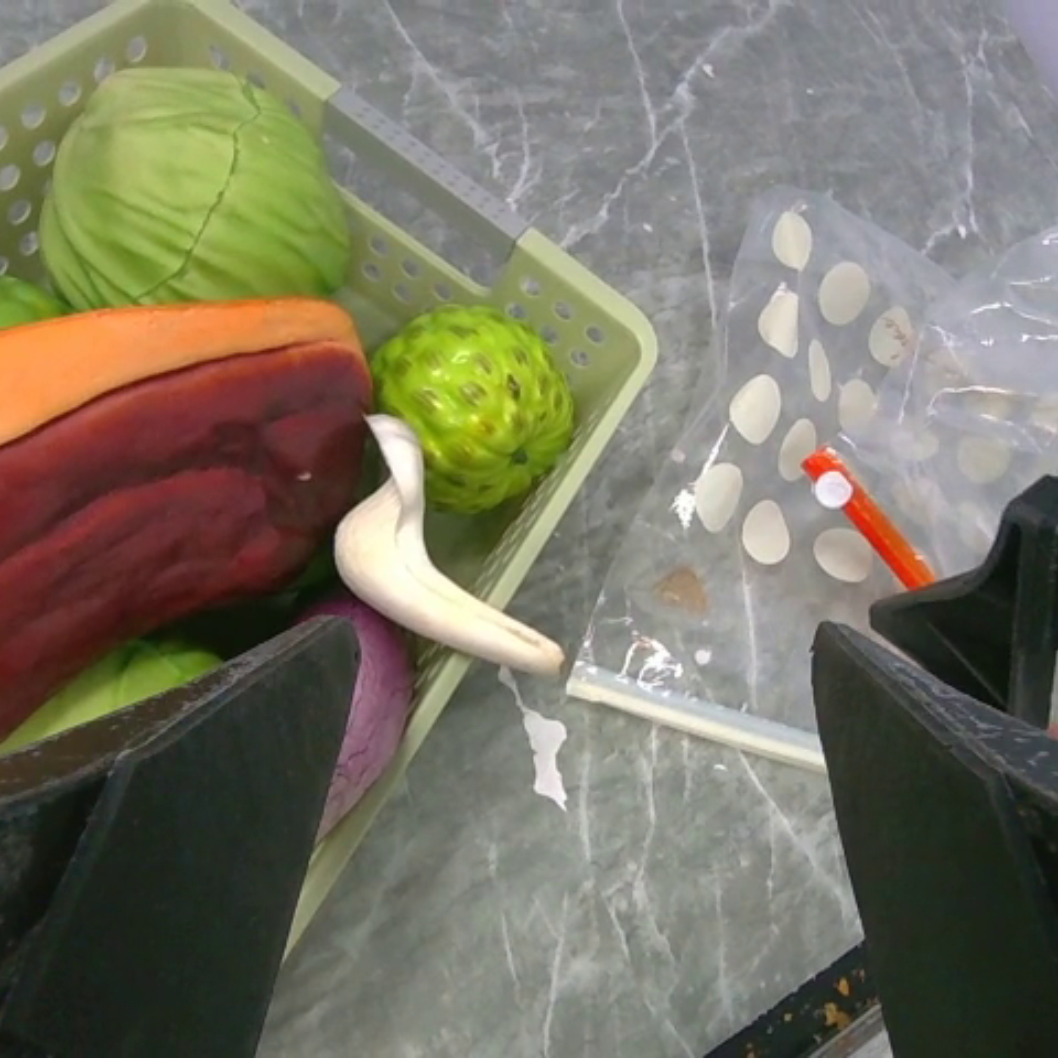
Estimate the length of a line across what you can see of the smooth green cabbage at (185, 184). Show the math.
Physical span ≈ 8.4 cm
Edges: (44, 192), (331, 176)
Span in the image = √((331 - 44)² + (192 - 176)²) = 287 px
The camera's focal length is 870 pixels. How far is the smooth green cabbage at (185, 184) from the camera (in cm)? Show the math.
Depth = focal length × physical span / span in the image = 870 × 8.4 / 287 = 25.5 cm
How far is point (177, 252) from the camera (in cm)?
24.9
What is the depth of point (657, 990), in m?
0.316
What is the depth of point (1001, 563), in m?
0.255
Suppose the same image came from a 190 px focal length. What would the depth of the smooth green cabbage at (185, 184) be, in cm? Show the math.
Depth = focal length × physical span / span in the image = 190 × 8.4 / 287 = 5.6 cm
